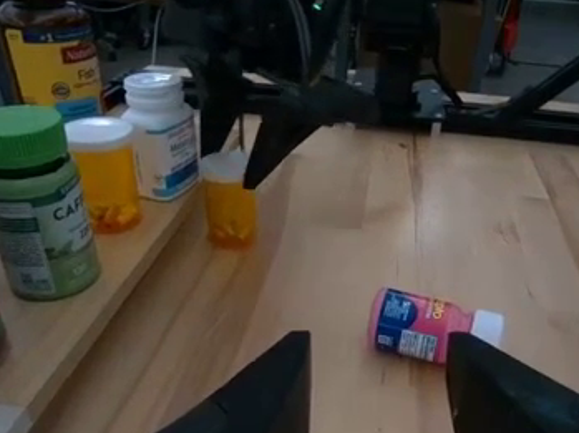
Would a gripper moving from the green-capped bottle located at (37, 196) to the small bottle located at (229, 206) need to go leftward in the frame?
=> no
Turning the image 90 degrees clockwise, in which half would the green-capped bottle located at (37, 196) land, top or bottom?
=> top
